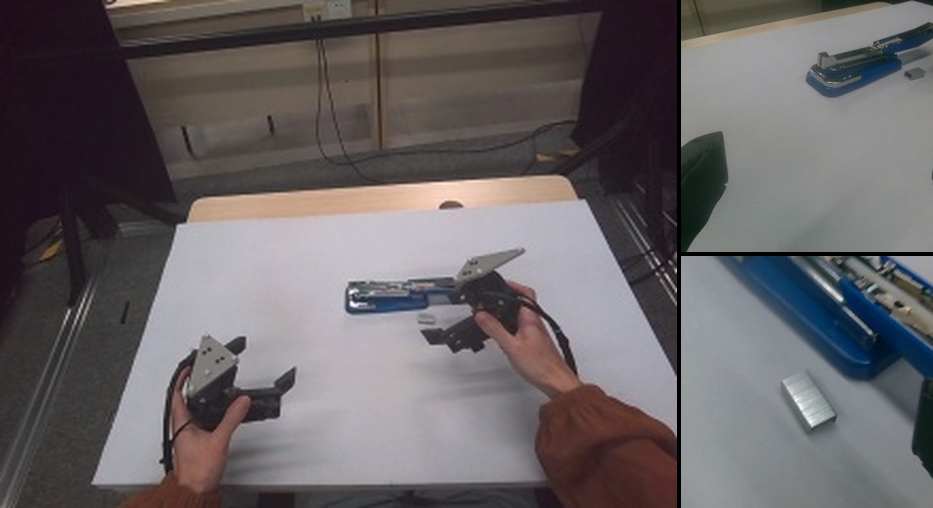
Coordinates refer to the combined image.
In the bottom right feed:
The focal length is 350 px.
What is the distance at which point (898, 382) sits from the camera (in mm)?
160

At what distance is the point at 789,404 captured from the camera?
0.500ft

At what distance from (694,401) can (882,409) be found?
8.0 cm

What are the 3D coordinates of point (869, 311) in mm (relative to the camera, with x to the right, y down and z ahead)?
(24, -28, 143)

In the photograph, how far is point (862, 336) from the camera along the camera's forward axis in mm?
152

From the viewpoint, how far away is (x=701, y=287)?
18.1 centimetres

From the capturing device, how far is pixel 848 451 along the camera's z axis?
0.145 metres

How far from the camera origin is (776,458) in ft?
0.462

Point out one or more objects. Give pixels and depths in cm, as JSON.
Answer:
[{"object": "blue stapler", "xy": [816, 300], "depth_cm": 16.3}]

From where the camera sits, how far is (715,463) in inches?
5.43

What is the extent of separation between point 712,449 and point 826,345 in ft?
0.220

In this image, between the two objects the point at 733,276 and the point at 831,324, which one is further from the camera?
the point at 733,276

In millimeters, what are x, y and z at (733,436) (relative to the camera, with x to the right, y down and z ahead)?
(-31, 23, 144)

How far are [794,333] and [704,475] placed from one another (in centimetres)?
7.7

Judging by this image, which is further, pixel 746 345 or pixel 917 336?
pixel 746 345

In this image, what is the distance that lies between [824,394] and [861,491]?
41mm

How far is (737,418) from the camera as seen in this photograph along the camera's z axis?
14.8 centimetres

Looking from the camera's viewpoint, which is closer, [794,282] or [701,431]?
[701,431]
